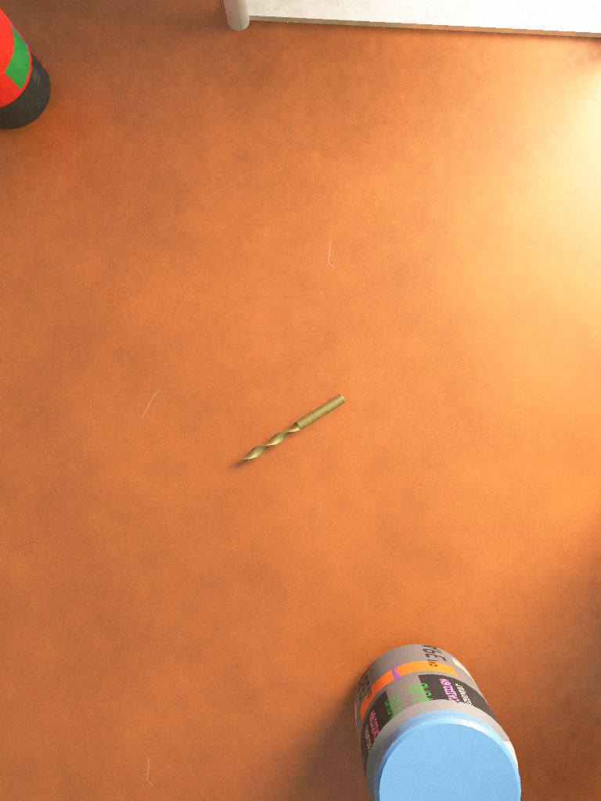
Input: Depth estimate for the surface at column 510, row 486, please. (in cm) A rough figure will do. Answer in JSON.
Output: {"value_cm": 57}
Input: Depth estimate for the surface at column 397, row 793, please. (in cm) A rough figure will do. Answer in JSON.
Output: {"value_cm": 45}
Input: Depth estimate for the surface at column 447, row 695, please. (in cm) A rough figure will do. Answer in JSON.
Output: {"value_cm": 47}
